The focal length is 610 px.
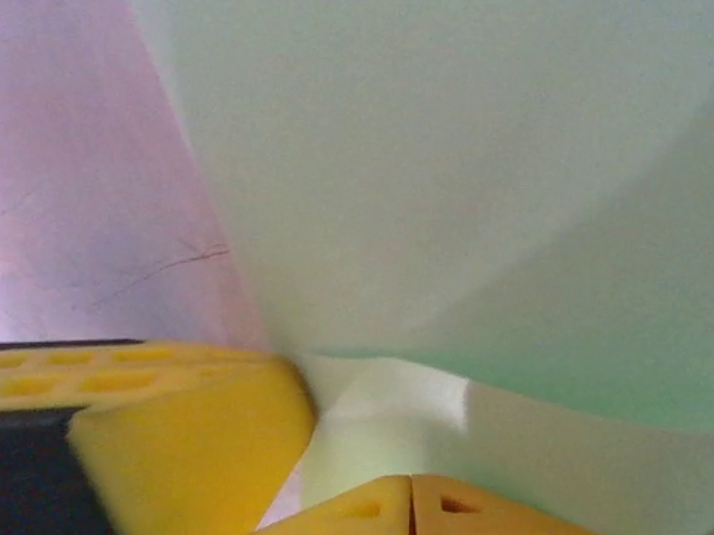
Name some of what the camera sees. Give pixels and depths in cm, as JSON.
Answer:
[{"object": "paper", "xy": [534, 139], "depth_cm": 6.6}]

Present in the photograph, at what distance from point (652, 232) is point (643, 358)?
0.049ft

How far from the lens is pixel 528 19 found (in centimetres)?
6.1

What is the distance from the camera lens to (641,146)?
0.06 meters

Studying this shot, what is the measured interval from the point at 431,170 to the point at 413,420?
4.2cm

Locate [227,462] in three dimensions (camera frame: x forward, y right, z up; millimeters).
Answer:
(93, -19, -30)

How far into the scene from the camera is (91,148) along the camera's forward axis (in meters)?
0.13

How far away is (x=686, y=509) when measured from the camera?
0.226 ft

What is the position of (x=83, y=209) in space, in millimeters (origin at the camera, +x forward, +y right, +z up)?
(148, -64, 14)

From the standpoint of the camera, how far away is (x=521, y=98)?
2.55 inches

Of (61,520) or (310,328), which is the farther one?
(310,328)

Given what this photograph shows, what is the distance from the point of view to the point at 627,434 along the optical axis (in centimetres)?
7.1

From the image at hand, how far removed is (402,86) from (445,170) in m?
0.01

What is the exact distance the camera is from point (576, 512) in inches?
3.17

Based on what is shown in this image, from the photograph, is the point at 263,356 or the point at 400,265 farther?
the point at 263,356

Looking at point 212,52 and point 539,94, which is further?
point 212,52

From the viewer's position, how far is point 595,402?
0.237 feet

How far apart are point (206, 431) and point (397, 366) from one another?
1.18 inches
